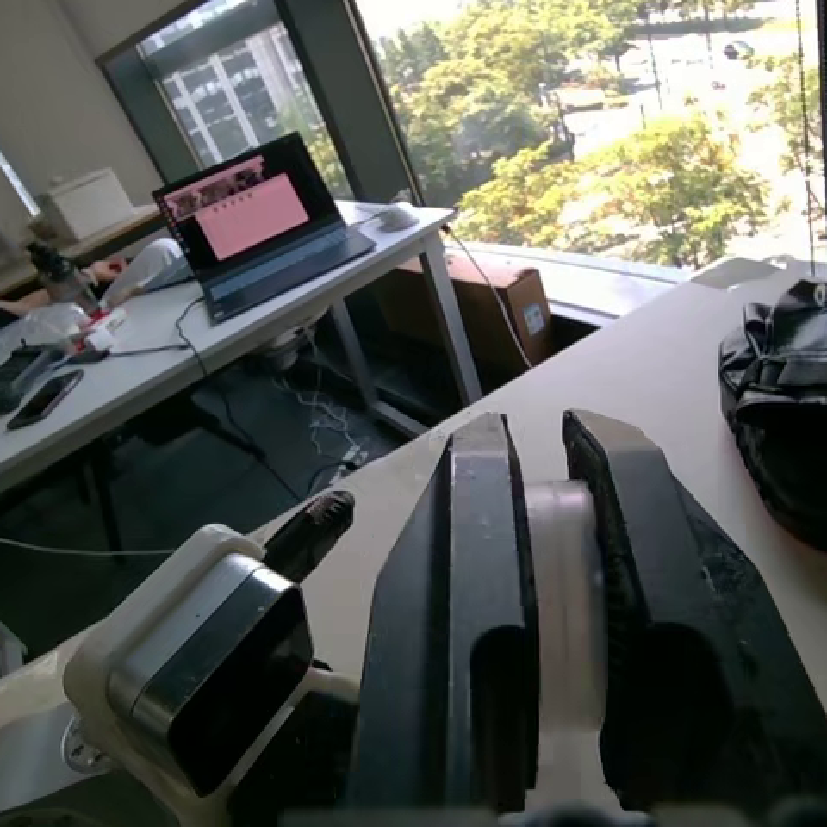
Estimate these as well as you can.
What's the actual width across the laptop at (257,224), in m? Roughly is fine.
About 0.25 m.
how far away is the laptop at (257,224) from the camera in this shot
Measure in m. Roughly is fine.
About 1.12 m.
